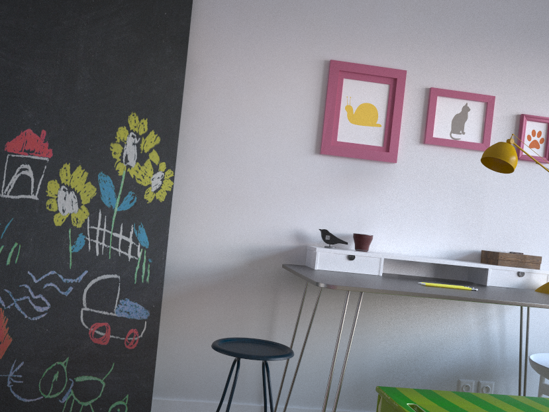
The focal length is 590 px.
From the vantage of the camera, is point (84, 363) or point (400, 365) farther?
point (400, 365)

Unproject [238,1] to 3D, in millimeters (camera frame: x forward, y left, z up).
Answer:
(2735, 165, 935)

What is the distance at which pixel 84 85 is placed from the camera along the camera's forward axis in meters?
2.54

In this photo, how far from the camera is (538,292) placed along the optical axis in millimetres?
2621

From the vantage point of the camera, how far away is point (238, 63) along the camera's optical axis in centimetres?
273

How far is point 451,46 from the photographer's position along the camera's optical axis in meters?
2.89

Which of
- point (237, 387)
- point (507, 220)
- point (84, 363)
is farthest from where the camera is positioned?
point (507, 220)

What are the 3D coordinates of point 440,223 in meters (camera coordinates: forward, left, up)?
(2.87, -0.81, -0.09)

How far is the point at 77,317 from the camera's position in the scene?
2425 mm

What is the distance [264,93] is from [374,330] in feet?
4.06

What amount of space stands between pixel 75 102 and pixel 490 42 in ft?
6.48

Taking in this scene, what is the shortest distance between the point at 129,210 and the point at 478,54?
1.82 metres

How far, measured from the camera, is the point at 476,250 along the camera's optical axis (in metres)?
2.90

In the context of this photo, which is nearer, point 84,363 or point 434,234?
point 84,363

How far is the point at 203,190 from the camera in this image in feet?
8.85

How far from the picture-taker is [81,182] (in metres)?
2.49

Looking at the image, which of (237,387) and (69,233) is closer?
(69,233)

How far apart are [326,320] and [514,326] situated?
0.96 metres

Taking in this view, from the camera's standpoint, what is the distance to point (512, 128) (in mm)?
2938

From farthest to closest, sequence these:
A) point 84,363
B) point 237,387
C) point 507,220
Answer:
point 507,220, point 237,387, point 84,363

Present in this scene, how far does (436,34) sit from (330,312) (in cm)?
142

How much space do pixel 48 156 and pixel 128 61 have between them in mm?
536

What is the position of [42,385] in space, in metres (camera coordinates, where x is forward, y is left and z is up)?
(2.37, 0.96, -0.74)
